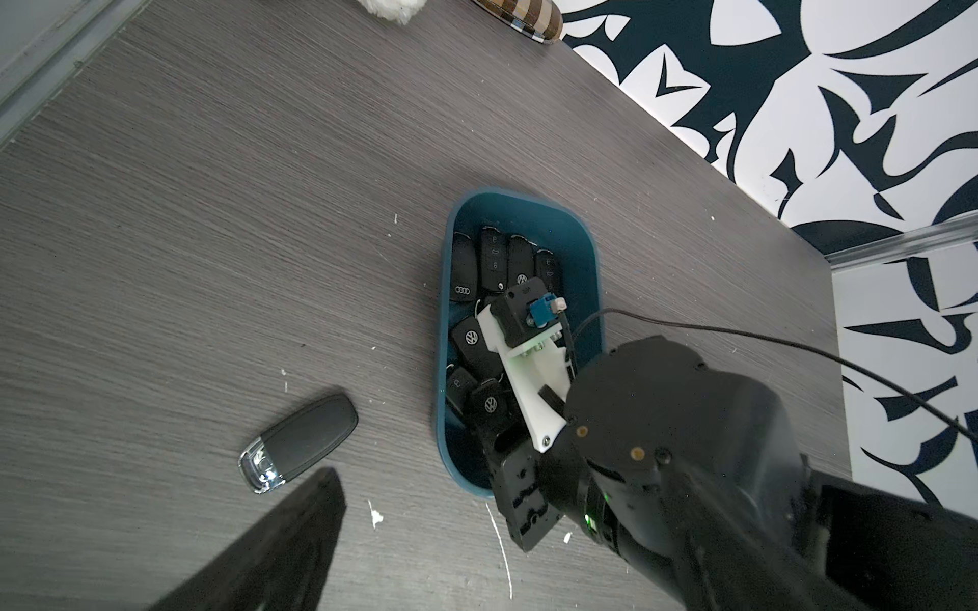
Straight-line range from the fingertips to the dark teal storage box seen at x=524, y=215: 30.2 centimetres.
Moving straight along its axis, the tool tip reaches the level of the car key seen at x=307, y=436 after 12.2 centimetres.
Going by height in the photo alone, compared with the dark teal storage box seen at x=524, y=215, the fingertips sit lower.
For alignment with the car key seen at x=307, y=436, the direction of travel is left.
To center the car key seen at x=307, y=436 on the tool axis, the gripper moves 14.2 centimetres left and 11.7 centimetres down.
